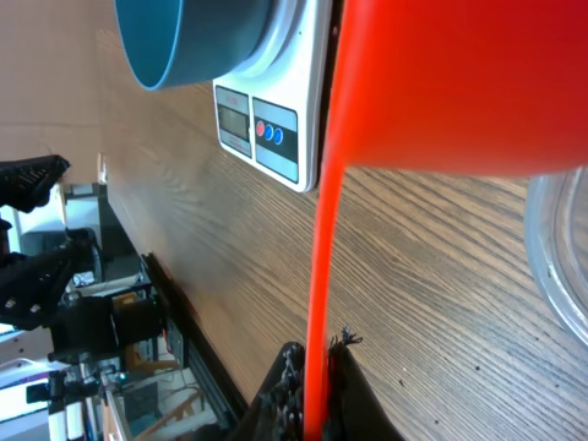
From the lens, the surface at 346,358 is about 8.2 centimetres away.
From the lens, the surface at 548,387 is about 17.7 centimetres away.
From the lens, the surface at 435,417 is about 23.8 centimetres away.
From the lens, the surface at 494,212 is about 18.8 centimetres away.
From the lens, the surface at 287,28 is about 25.7 centimetres away.
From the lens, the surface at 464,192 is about 20.1 centimetres away.
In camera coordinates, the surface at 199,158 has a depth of 50.8 centimetres.
